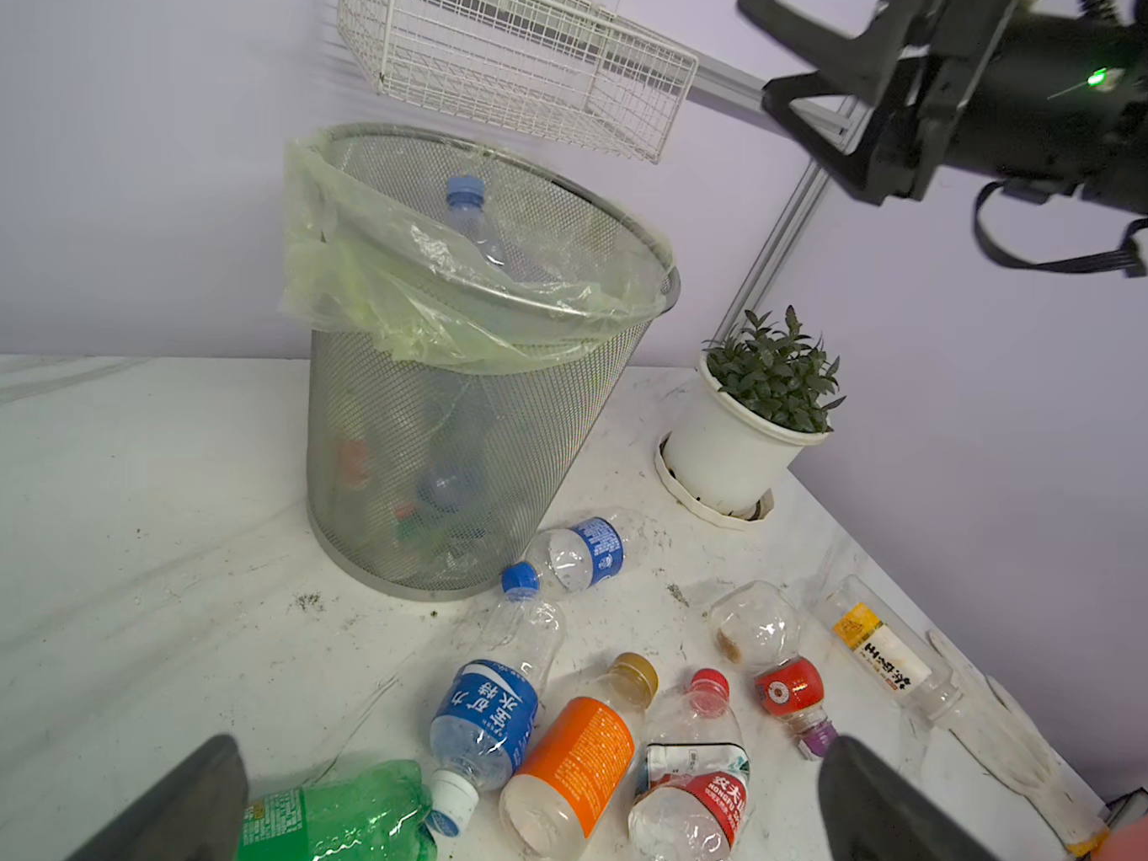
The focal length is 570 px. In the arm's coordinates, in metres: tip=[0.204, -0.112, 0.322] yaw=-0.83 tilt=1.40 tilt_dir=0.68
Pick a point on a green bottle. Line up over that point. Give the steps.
Green bottle: at (335, 845)
Going straight down, the gripper lands: below the image
Offset right in the image ≈ -0.020 m
Offset up in the image ≈ 0.075 m
Image right, in the arm's axes = (cos(yaw), sin(yaw)) = (cos(-0.83), sin(-0.83)) = (0.675, -0.738)
Image up, in the arm's axes = (-sin(yaw), cos(yaw)) = (0.738, 0.675)
Move = offset right × image right + offset up × image up = -0.020 × (0.675, -0.738) + 0.075 × (0.738, 0.675) = (0.042, 0.065) m
Goal = tip + move = (0.204, -0.112) + (0.042, 0.065) = (0.246, -0.047) m
Length of the move = √(0.042² + 0.065²) = 0.077 m
Lined up before the move (within 0.02 m)? 0.077 ≥ 0.02, so no
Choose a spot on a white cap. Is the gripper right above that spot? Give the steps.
White cap: at (453, 788)
Going straight down, the gripper lands: below the image
Offset right in the image ≈ 0.041 m
Offset up in the image ≈ 0.113 m
Image right, in the arm's axes = (cos(yaw), sin(yaw)) = (cos(-0.83), sin(-0.83)) = (0.675, -0.738)
Image up, in the arm's axes = (-sin(yaw), cos(yaw)) = (0.738, 0.675)
Move = offset right × image right + offset up × image up = 0.041 × (0.675, -0.738) + 0.113 × (0.738, 0.675) = (0.111, 0.046) m
Goal = tip + move = (0.204, -0.112) + (0.111, 0.046) = (0.315, -0.066) m
Length of the move = √(0.111² + 0.046²) = 0.120 m
Lined up (within 0.02 m)? 0.120 ≥ 0.02, so no
